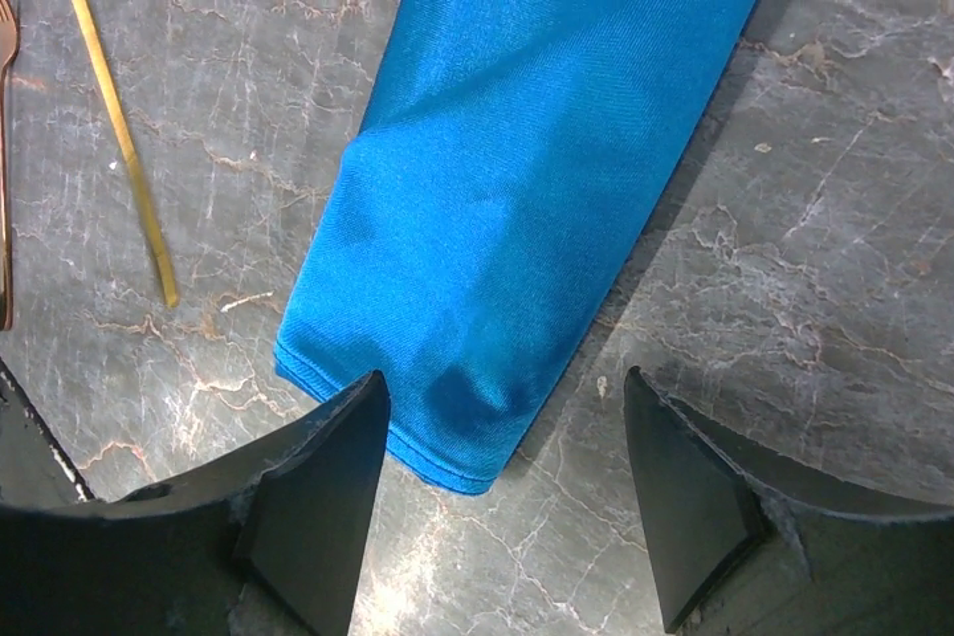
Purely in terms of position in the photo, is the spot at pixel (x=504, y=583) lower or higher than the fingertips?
Lower.
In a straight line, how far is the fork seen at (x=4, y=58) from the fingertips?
38.1 cm.
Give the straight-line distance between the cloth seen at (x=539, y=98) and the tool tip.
7.2 cm.
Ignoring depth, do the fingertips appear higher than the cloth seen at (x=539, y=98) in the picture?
No.
